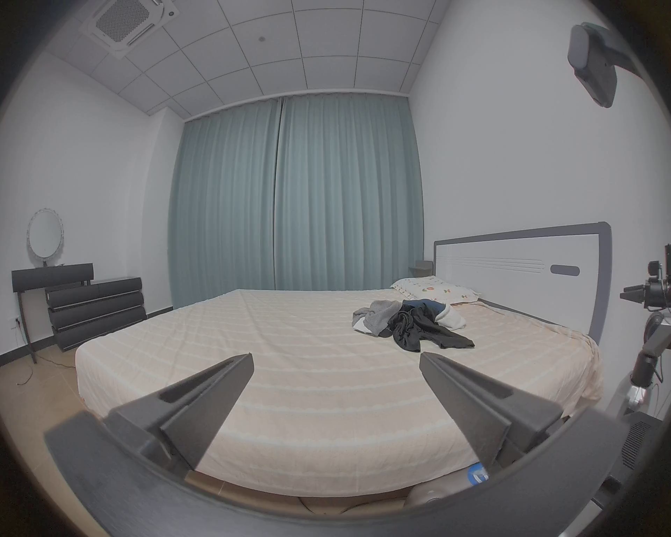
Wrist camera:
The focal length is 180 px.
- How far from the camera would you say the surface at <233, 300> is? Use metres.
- It's about 1.22 metres away.
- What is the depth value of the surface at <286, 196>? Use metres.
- Estimated at 1.91 metres.
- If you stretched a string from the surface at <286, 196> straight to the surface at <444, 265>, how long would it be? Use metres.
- Around 1.76 metres.
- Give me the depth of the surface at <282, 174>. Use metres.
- I'd estimate 1.89 metres.
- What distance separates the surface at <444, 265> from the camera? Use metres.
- The camera is 1.46 metres from the surface at <444, 265>.
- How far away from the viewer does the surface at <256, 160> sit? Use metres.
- It's 1.88 metres away.
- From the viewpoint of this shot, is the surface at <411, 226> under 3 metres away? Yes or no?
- Yes.
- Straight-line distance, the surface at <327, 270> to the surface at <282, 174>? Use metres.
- Looks like 1.22 metres.
